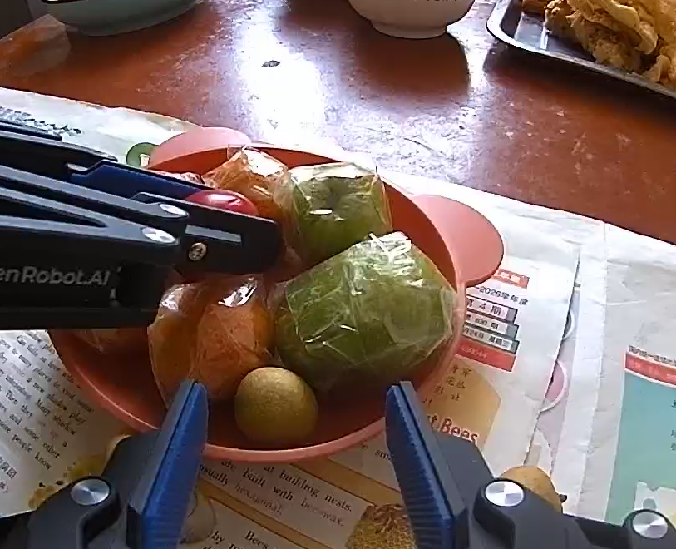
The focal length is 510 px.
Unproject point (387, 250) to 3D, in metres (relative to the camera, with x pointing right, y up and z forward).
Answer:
(0.014, 0.007, 0.147)

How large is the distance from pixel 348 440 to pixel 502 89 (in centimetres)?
26.6

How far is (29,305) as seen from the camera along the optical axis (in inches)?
2.99

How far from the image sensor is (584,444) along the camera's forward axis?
15.2 centimetres

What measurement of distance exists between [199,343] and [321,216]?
5.5 cm

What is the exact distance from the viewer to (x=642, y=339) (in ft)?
0.578

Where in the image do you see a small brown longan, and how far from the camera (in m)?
(273,403), 0.133 m

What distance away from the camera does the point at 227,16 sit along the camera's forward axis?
1.362ft

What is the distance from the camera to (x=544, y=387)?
0.167 m

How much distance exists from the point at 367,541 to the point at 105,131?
26.1cm

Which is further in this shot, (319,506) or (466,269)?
(466,269)

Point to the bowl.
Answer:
(314, 447)

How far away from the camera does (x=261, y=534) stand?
0.137 m

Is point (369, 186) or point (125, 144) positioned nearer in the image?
point (369, 186)

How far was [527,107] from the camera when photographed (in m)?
0.295

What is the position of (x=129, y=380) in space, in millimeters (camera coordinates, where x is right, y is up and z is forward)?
(-67, -35, 154)

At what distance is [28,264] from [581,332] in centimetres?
18.1

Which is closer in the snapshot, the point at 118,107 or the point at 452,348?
the point at 452,348

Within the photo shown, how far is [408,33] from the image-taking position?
1.168ft
